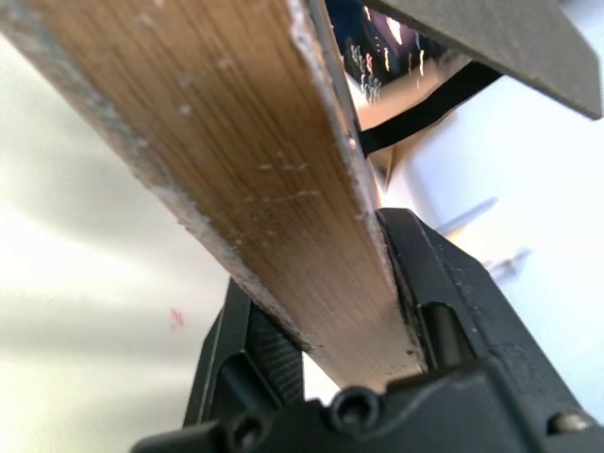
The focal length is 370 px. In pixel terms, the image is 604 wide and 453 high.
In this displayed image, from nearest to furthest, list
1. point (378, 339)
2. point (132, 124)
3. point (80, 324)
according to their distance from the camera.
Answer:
point (132, 124)
point (378, 339)
point (80, 324)

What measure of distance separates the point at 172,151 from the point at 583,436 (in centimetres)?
6.8

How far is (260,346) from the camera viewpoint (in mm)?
69

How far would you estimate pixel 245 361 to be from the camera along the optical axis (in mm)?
66

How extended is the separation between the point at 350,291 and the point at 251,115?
1.33 inches

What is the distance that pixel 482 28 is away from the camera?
0.083 metres

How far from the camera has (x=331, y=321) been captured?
70mm

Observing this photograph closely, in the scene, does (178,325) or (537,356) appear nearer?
(537,356)

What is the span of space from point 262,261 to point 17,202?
0.437ft

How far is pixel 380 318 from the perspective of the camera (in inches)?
2.80

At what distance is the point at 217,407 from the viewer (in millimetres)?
63

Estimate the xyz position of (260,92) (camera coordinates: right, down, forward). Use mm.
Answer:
(-5, -17, 49)

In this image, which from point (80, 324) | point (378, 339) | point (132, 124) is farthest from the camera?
point (80, 324)

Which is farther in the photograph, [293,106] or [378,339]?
[378,339]

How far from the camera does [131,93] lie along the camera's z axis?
47mm

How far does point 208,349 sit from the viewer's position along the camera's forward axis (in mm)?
71

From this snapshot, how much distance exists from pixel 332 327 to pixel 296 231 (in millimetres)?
22

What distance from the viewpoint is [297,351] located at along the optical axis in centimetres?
8.0

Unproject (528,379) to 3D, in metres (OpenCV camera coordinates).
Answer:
(0.036, 0.024, 0.057)

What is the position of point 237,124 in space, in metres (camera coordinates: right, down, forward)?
(-0.008, -0.014, 0.051)

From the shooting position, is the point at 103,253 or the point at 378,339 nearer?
the point at 378,339

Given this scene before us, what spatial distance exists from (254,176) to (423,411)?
0.134ft

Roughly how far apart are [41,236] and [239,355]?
0.128 metres
